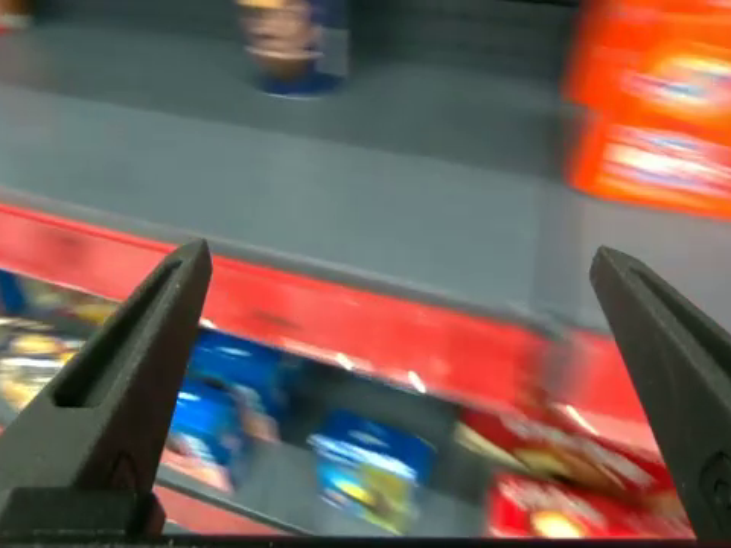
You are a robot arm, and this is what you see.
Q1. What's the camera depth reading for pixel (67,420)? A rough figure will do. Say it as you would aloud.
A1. seventy-four millimetres

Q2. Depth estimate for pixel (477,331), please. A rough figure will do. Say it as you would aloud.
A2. two hundred forty-four millimetres

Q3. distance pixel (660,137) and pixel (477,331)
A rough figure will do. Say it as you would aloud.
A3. one hundred fifty-two millimetres

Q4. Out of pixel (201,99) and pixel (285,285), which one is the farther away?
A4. pixel (201,99)

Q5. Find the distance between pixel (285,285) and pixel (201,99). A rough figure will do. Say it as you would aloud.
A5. two hundred nineteen millimetres

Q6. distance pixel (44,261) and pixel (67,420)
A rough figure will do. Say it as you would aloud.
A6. two hundred eighty-eight millimetres

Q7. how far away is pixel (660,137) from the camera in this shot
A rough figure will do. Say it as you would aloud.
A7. two hundred seventy-five millimetres

